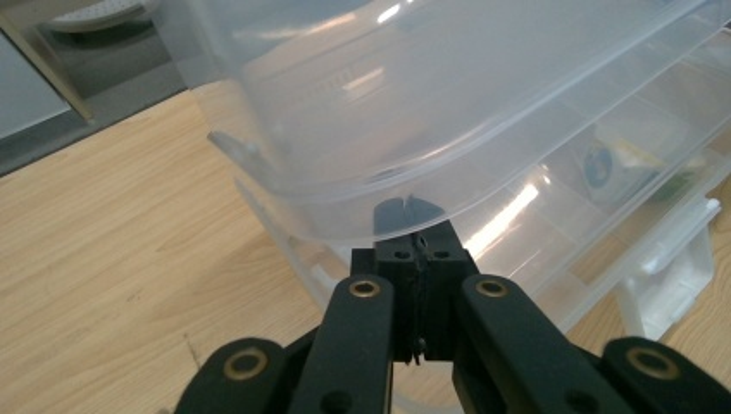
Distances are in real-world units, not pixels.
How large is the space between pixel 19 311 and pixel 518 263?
367 mm

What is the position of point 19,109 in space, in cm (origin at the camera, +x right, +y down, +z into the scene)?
(-102.9, -28.9, 110.9)

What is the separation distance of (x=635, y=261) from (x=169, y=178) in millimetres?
355

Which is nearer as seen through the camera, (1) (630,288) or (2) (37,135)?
(1) (630,288)

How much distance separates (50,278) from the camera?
291 millimetres

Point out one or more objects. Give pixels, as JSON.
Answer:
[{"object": "lid", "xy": [414, 104]}]

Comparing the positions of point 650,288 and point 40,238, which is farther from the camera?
point 40,238

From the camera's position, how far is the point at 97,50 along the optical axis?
1.484 meters

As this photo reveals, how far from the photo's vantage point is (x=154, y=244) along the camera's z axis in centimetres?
30.4

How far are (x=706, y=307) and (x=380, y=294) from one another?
0.297 m

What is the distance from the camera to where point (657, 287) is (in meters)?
0.204

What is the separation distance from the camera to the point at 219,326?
26.2 cm

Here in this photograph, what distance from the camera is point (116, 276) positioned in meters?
0.288

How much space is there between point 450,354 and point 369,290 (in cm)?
2.4

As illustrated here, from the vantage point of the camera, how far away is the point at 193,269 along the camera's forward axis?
289 mm

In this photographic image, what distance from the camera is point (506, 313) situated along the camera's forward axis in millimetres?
63

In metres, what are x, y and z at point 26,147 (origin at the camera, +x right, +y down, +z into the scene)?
(-1.040, -0.181, 1.142)

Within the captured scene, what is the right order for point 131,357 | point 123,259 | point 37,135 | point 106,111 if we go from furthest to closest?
point 106,111
point 37,135
point 123,259
point 131,357
